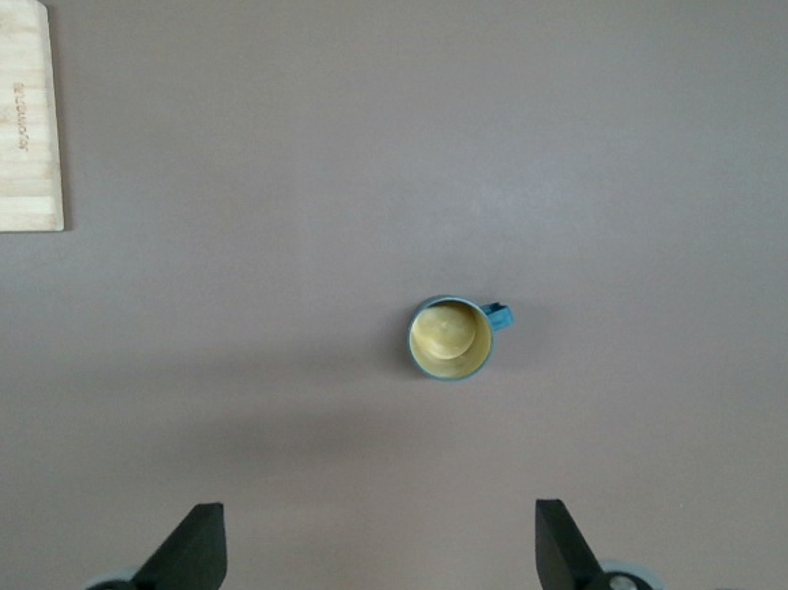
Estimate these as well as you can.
**Question:** Report the distance the cup lies ahead of the fingertips along the gripper's heading.
[1] 876 millimeters
[2] 432 millimeters
**Answer:** [2]

**Question:** how far sideways is the cup from the tool tip
[1] left 53 millimeters
[2] right 53 millimeters
**Answer:** [2]

